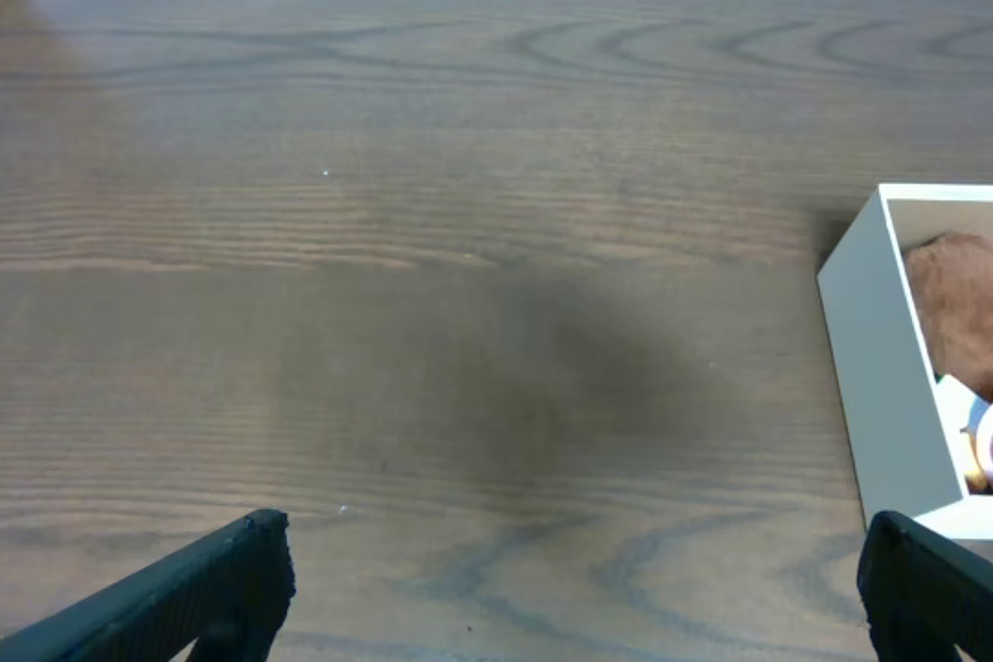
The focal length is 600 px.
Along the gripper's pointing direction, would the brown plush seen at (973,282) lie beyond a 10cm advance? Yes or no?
Yes
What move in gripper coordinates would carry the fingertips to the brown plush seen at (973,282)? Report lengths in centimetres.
23.3cm right / 5.2cm down / 24.7cm forward
